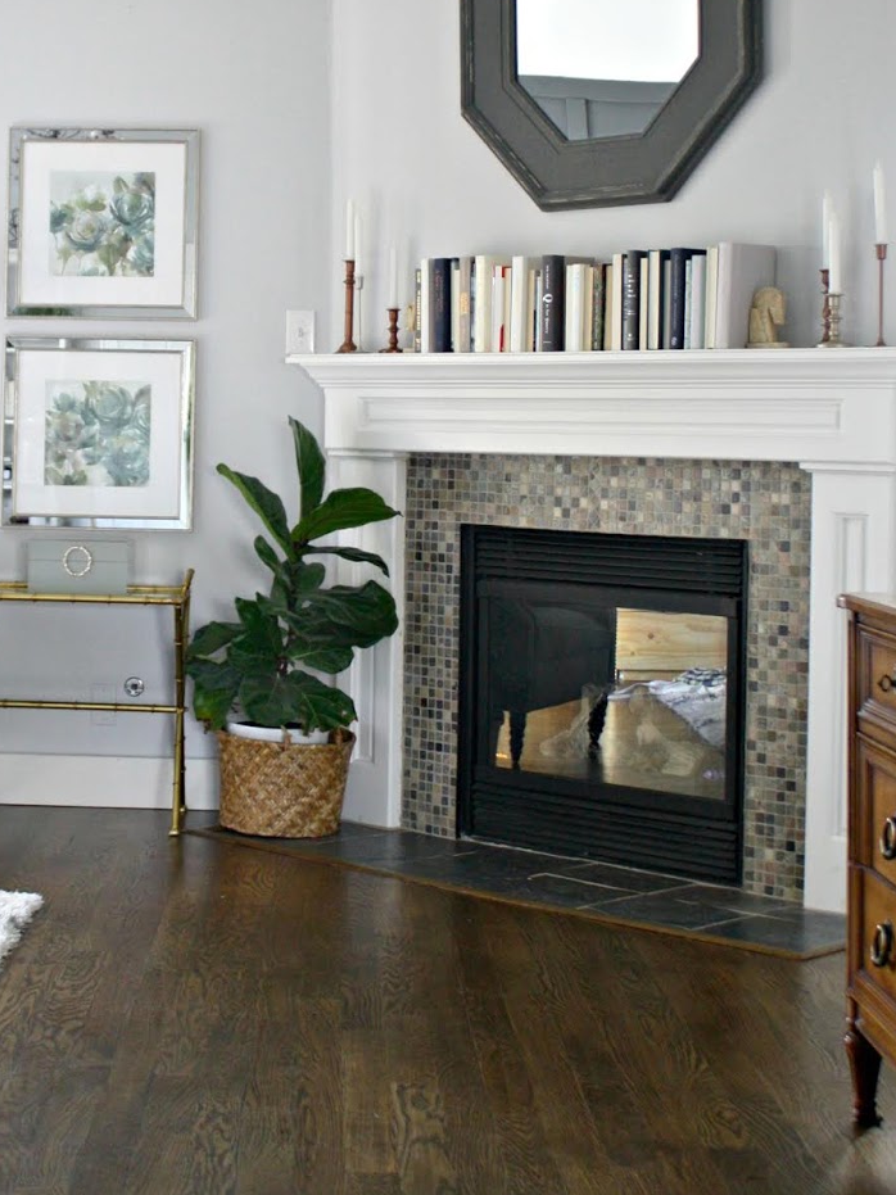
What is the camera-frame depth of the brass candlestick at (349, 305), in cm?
491.0
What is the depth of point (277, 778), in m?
4.773
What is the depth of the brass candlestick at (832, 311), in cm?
408.2
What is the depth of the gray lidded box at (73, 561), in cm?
500.0
